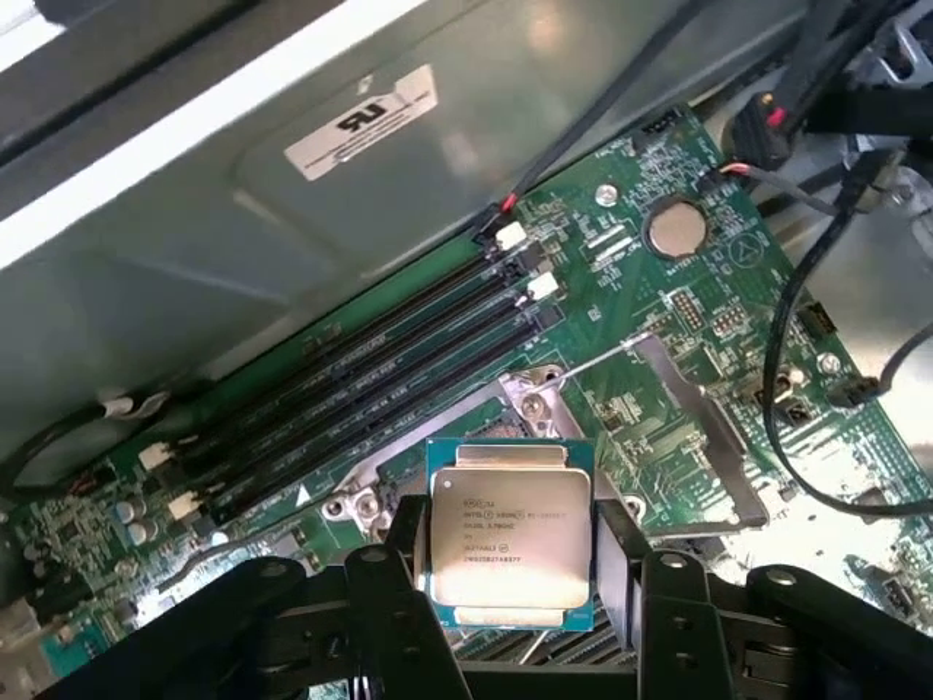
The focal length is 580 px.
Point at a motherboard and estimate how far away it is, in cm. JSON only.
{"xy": [633, 270], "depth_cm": 21.2}
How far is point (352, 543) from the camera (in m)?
0.213
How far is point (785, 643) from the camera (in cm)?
9.1
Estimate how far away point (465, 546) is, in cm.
13.6
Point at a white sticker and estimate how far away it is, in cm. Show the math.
Location: (381, 115)
Endpoints: (296, 167), (433, 83)
Size in the image = sqrt((433 - 296)^2 + (167 - 83)^2) = 161 px
True size ≈ 3.0 cm
Distance = focal length * true size / size in the image = 580 * 3.0 / 161 = 10.8 cm
